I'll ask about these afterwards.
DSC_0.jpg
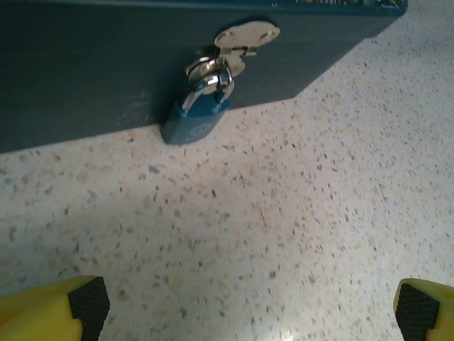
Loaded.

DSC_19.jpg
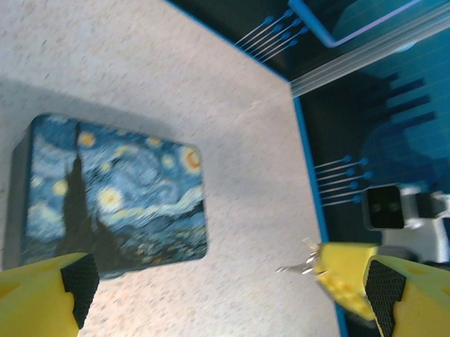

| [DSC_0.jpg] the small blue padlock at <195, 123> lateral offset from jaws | Left: 2.3 centimeters. |
